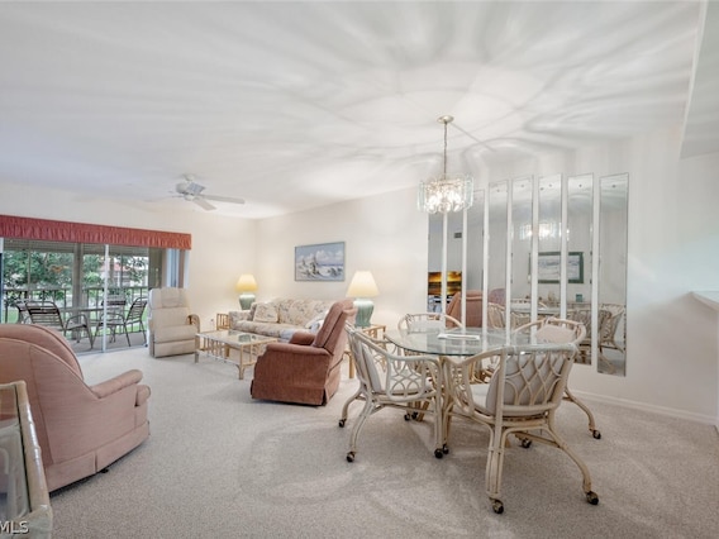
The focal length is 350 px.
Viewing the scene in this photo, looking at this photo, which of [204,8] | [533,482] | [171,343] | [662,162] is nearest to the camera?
[204,8]

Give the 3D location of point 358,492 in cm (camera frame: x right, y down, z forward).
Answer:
(-1, 127, 200)

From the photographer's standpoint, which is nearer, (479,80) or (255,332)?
(479,80)

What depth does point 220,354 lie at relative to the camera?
4.95 metres

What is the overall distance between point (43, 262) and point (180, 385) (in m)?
3.67

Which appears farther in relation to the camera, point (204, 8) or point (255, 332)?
point (255, 332)

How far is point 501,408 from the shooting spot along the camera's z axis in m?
2.00

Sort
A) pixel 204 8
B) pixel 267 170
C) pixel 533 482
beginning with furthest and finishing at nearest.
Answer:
1. pixel 267 170
2. pixel 533 482
3. pixel 204 8

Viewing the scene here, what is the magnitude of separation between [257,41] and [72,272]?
5811 mm

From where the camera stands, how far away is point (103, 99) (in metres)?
2.51

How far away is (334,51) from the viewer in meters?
2.03

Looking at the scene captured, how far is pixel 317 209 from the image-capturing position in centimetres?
639

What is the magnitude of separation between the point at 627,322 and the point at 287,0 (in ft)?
12.4

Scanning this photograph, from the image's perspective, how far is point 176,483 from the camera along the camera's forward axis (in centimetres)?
204

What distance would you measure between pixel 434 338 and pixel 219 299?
17.6 ft

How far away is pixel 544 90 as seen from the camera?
245 cm

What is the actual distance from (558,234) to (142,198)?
19.3 feet

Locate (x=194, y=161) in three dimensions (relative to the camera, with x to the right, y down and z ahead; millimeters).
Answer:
(-1851, -1206, 3866)

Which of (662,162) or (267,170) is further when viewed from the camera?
(267,170)

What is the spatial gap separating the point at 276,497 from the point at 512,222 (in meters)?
3.54

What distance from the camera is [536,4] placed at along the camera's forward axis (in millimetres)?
1701

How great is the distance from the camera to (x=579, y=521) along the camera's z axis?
1816 mm

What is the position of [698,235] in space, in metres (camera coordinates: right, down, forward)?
(2.88, -0.28, 3.15)
